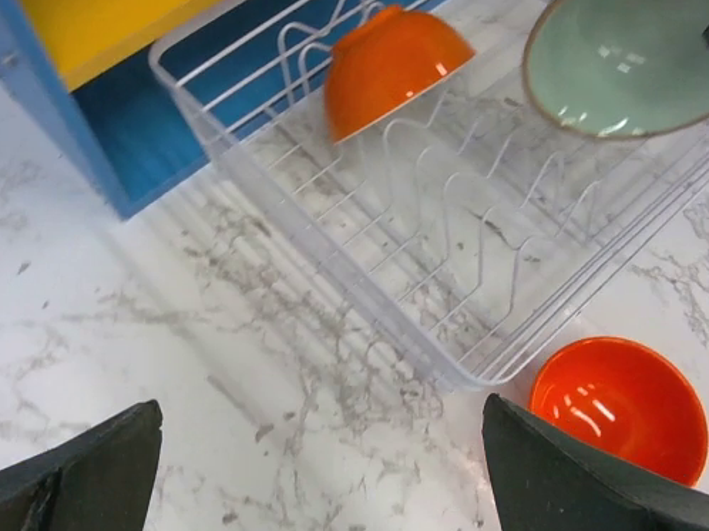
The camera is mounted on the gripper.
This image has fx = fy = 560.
From this vantage point, how far off is the orange bowl at pixel <608, 390>? No need to be exact.
about 379 mm
How far from the tips of my gripper is the lime green bowl at pixel <614, 69>? No need to be exact.
about 277 mm
The white dish rack at pixel <469, 222> sits on which side of the fingers, left or right?
right
How far in the gripper's pointing direction does the white dish rack at pixel <469, 222> lie beyond the fingertips? No need to be exact.
about 280 mm
Tell me which way, left or right, the TCP should go for the orange bowl at pixel <608, 390>.
right
